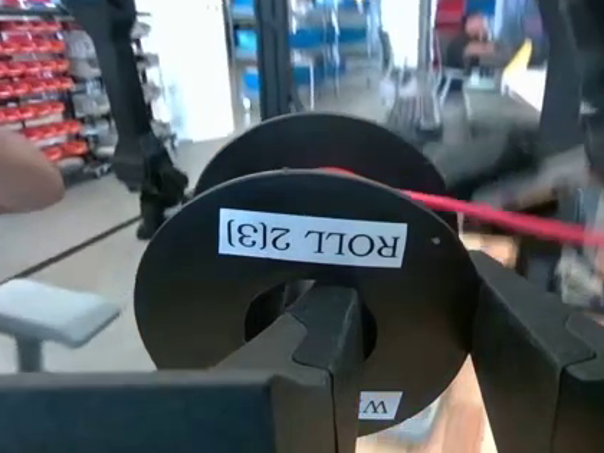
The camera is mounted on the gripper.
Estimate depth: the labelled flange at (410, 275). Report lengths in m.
Approximately 0.088 m.

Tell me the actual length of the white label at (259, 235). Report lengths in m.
It comes to about 0.034 m.

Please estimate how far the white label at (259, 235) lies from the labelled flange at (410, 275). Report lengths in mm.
About 29 mm.

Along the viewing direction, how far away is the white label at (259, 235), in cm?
About 8.5 cm from the camera.

